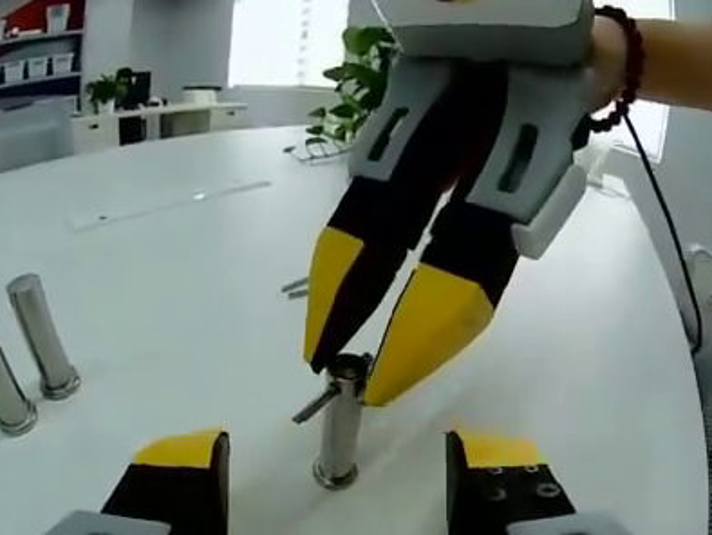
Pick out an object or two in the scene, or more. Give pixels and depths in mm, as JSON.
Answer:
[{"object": "short shiny silver metal pin", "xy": [340, 423], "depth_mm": 123}]

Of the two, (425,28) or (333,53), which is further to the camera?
(333,53)

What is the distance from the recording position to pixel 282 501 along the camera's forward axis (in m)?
0.130

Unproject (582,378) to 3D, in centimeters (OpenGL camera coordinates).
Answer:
(15.2, -7.3, -21.6)

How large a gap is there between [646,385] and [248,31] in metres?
4.394

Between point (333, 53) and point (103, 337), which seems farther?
point (333, 53)

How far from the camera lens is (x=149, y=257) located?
11.89 inches

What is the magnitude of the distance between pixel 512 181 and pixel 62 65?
542.3 cm

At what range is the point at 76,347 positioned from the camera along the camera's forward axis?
186 millimetres

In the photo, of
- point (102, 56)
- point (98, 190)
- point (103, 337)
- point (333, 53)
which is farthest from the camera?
point (102, 56)

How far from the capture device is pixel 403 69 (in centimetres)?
13.7

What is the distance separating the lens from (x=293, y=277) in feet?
0.981

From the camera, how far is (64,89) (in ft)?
11.030

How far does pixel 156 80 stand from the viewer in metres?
4.376

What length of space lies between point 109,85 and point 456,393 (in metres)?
3.494

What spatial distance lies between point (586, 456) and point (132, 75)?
3.978 metres

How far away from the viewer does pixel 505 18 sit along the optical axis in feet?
0.286

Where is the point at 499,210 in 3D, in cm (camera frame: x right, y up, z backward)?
(4.1, 1.6, -10.3)
